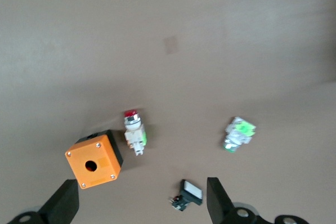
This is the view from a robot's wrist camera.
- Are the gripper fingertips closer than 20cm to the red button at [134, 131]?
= Nope.
